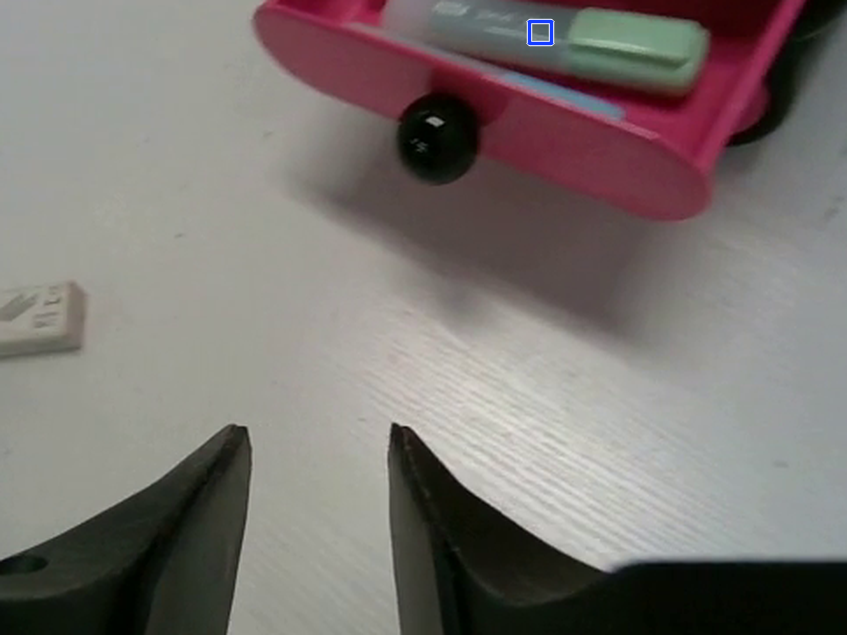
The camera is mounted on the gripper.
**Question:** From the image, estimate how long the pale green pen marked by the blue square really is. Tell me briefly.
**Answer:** around 11.7 centimetres

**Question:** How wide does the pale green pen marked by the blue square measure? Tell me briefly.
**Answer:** 2.3 centimetres or so.

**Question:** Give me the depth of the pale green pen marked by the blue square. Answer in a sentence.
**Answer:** It's roughly 24.5 centimetres from the lens.

